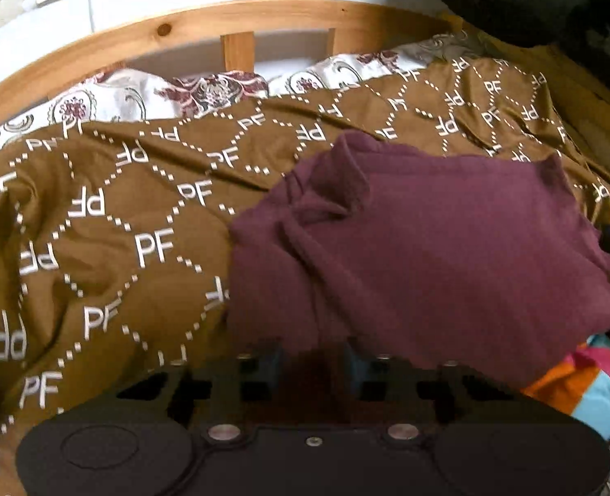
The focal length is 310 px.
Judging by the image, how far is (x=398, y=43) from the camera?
1.572ft

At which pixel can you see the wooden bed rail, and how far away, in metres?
(238, 19), 0.335 metres

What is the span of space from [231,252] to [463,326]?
0.189 meters

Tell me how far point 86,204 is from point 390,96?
36.2 centimetres

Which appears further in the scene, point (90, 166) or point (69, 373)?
point (90, 166)

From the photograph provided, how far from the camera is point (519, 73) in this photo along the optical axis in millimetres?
350

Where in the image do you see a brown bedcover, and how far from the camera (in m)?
[106, 242], 0.201 m

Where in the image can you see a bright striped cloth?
(588, 385)

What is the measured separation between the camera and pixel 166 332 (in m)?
0.185

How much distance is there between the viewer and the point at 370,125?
1.082ft

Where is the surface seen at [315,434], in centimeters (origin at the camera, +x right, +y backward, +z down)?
(0.2, -5.6, 4.0)

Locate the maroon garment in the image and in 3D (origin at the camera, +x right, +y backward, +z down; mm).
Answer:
(433, 250), at (112, -250, 1)

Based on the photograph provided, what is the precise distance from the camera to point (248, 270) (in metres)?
0.208

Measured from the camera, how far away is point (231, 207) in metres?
0.263

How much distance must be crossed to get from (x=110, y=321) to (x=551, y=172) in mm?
502

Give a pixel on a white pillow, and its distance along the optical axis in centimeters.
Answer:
(119, 99), 28.3 centimeters

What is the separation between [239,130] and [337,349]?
24.4cm

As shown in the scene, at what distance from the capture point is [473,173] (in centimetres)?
31.6

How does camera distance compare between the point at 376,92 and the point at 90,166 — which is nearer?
the point at 90,166

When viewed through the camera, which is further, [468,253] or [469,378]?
[468,253]

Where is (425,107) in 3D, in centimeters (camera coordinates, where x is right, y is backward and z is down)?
(15.8, -35.5, -19.1)

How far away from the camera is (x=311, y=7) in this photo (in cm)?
36.7
